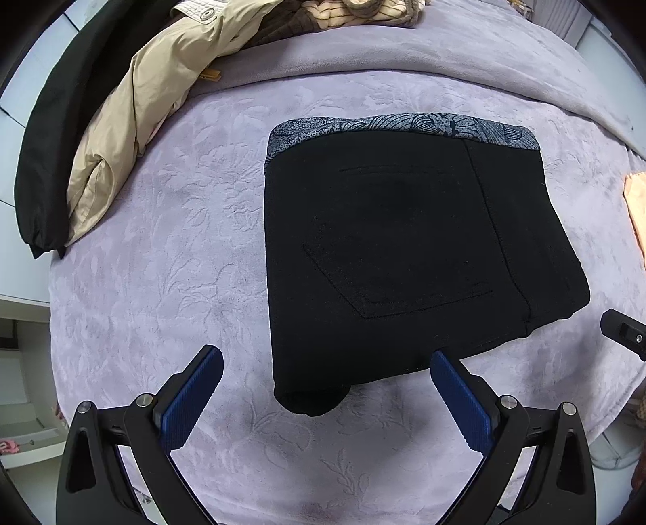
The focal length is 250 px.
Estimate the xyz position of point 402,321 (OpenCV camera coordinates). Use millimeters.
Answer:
(46, 29, 139)

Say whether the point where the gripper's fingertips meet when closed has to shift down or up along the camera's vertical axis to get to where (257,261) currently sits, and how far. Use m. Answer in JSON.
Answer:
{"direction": "up", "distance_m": 0.044}

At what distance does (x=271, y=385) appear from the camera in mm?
195

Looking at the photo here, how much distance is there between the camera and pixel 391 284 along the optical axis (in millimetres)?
143

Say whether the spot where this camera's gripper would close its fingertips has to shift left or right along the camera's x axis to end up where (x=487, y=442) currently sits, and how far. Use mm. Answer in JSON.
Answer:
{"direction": "right", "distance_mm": 54}

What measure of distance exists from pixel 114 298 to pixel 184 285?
120 millimetres

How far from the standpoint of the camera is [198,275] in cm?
22.0

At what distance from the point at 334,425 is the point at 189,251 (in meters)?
0.211

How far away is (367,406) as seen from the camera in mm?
184

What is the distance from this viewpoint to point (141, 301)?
0.222 metres

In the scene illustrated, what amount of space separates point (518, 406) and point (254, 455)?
216 mm

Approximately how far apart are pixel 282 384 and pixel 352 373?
4.2 centimetres

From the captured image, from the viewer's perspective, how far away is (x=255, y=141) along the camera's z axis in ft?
0.767

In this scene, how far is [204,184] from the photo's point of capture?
232 millimetres

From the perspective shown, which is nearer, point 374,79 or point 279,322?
point 279,322

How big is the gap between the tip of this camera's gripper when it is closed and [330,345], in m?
0.011

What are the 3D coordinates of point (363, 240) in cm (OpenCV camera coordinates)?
(2.5, -1.9, 14.9)

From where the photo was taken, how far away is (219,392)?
0.644 feet

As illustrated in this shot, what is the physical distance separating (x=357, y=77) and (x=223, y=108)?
0.568 feet

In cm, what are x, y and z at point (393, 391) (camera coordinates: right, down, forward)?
(5.9, 9.8, 18.4)

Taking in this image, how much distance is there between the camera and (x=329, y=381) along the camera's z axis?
135 millimetres

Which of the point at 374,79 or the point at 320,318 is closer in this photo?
the point at 320,318

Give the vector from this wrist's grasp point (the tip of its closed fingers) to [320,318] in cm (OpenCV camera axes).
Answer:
(-0.1, -0.8, 1.1)

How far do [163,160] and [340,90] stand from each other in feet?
0.760

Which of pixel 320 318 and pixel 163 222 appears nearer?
pixel 320 318
